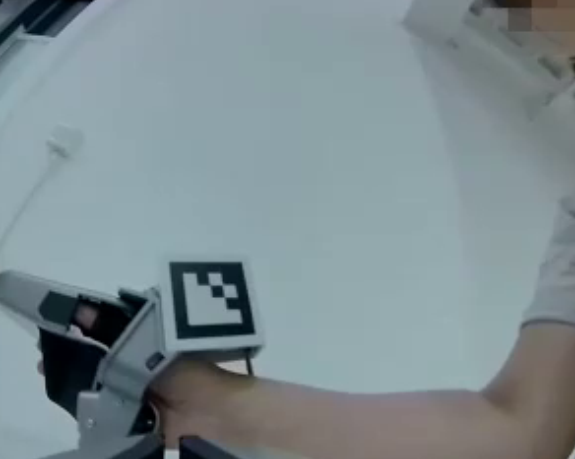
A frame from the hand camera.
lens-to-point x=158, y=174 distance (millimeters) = 751
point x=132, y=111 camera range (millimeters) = 810
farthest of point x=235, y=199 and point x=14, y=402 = point x=235, y=199
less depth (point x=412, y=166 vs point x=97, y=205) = point x=97, y=205
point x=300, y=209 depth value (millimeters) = 801
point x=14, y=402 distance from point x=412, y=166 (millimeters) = 1077
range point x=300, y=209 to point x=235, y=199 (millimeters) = 168
